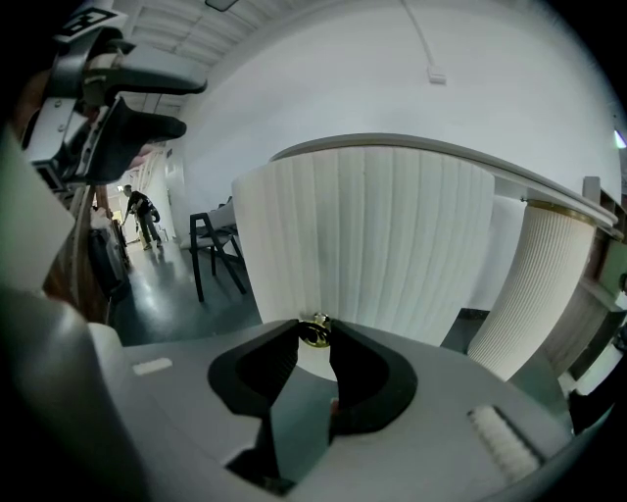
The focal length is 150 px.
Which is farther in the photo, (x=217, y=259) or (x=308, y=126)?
(x=217, y=259)

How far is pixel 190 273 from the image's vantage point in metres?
1.30

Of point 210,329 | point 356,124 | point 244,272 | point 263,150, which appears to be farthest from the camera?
point 244,272

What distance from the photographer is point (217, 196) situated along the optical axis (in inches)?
54.12

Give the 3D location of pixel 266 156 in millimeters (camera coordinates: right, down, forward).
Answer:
(-343, -674, 934)

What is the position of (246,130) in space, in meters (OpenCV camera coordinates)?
(-0.549, -0.959, 0.937)

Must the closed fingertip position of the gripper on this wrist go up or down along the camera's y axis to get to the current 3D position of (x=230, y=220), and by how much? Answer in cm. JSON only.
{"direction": "up", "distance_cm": 24.7}

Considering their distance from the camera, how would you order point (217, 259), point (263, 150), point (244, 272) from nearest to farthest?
point (263, 150) → point (244, 272) → point (217, 259)

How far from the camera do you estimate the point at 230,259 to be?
60.76 inches

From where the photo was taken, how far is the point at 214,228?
819mm

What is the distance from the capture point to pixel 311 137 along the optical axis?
752 mm

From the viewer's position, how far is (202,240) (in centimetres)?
87.4

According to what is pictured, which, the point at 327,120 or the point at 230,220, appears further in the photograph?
the point at 230,220

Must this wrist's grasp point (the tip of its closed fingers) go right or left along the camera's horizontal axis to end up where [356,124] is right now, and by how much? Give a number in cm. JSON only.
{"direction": "right", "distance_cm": 22.6}

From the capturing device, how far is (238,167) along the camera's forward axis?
109.3 cm

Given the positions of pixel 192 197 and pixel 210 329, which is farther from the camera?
pixel 192 197

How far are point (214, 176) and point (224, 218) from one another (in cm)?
89.3

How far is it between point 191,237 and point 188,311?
0.54 meters

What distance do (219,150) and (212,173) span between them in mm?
278

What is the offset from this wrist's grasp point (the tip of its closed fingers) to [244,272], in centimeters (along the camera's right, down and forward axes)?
(-65.7, 16.1, 120.5)

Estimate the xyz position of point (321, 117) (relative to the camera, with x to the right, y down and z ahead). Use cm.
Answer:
(4.3, -76.2, 67.8)

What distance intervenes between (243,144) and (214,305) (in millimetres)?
1280

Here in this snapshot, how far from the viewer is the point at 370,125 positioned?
592 mm

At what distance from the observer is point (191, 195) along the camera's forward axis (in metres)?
1.70

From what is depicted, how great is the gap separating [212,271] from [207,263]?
0.954 feet

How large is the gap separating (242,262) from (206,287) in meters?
0.41

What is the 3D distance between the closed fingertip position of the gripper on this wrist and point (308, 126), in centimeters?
101.0
